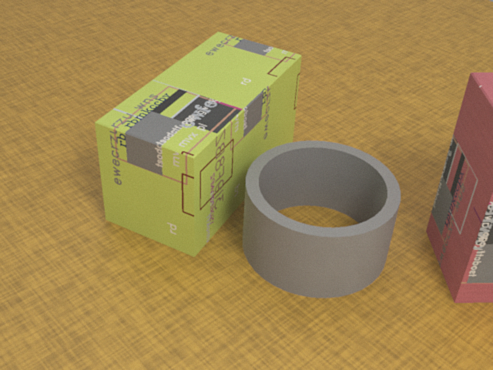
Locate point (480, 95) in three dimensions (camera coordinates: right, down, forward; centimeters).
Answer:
(12.3, -4.7, 35.4)

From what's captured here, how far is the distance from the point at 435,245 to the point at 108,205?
207mm

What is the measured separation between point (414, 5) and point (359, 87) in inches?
7.97

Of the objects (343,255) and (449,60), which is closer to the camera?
(343,255)

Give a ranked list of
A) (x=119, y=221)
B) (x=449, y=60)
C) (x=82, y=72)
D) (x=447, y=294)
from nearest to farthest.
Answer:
(x=447, y=294), (x=119, y=221), (x=82, y=72), (x=449, y=60)

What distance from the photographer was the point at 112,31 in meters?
0.650

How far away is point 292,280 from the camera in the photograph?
386 mm

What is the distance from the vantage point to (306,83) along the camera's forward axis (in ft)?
1.924

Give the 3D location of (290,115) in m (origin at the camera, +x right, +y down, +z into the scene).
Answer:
(0.031, -0.050, 0.484)

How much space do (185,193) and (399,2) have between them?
1.489 feet

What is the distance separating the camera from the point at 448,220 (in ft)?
1.310

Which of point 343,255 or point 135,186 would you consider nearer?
point 343,255

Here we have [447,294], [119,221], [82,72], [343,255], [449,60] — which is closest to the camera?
[343,255]

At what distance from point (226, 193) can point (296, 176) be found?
0.158 feet

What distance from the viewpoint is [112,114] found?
39.4cm

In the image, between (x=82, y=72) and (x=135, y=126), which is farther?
(x=82, y=72)

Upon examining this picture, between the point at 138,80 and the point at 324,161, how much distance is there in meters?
0.217

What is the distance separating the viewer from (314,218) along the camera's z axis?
1.461 ft

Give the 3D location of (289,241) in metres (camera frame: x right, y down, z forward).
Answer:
(0.024, 0.031, 0.370)

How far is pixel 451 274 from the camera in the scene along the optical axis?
396 mm

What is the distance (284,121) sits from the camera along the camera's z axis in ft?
1.567

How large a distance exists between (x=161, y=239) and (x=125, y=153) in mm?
62

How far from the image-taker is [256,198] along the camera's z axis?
0.383 metres
